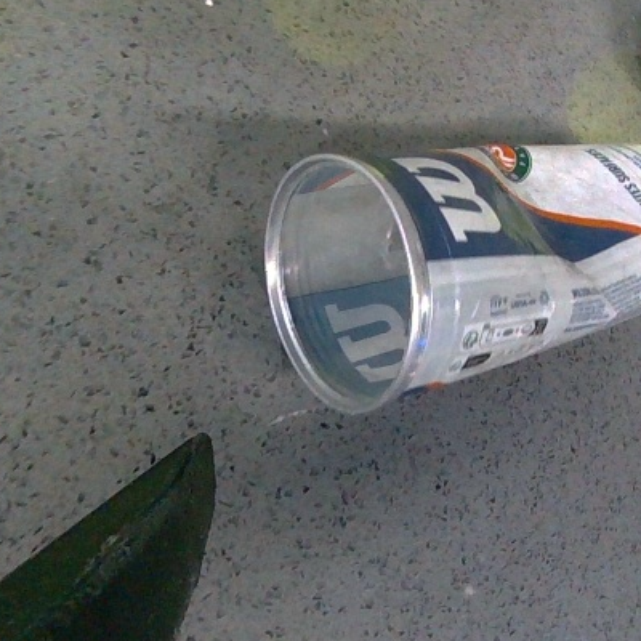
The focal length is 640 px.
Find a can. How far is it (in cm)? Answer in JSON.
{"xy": [435, 268], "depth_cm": 16.1}
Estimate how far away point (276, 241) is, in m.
0.21
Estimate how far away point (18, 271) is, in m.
0.17
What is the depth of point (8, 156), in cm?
17.4
